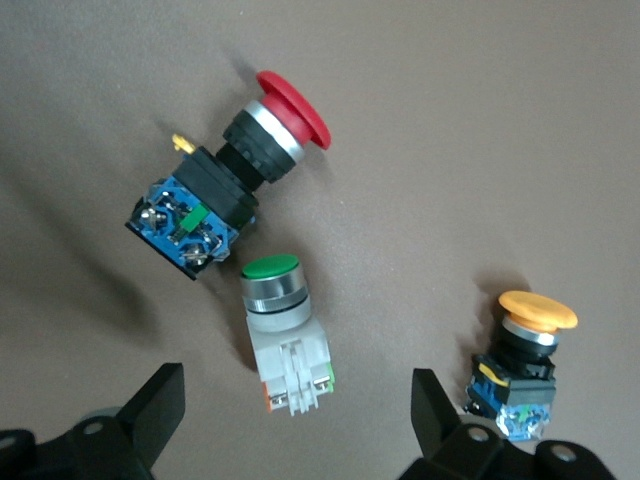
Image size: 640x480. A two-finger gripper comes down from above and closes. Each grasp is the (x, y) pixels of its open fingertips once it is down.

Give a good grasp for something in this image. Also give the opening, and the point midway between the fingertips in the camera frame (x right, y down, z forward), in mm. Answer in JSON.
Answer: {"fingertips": [[161, 111], [276, 220]], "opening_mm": 60, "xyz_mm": [-40, -30, 154]}

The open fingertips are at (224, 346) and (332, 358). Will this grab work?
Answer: Yes

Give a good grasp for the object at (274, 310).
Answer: [[221, 336], [332, 304]]

